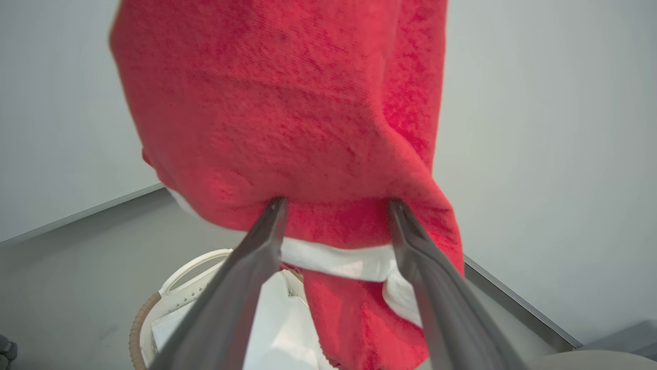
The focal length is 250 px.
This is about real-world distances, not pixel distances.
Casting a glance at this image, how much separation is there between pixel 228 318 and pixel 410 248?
5.6 centimetres

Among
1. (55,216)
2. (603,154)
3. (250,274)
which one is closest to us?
(250,274)

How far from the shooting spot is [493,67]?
447 mm

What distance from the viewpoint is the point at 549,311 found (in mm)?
538

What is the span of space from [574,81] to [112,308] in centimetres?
88.1

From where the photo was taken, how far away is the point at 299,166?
0.101 meters

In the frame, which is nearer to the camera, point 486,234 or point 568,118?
point 568,118

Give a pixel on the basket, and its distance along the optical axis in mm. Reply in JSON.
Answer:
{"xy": [154, 308], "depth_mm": 351}

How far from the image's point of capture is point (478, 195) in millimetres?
550

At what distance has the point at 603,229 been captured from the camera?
0.425 m

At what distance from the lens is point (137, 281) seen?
0.489 m

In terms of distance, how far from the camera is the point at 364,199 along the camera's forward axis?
0.361 ft

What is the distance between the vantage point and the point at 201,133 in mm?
94

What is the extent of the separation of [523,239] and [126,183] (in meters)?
0.850

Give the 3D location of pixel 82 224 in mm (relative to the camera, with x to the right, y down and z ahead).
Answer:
(-553, 92, 543)

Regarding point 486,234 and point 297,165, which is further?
point 486,234

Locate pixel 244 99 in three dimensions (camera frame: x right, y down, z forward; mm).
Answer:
(-30, -30, 89)

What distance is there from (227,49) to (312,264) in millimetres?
97
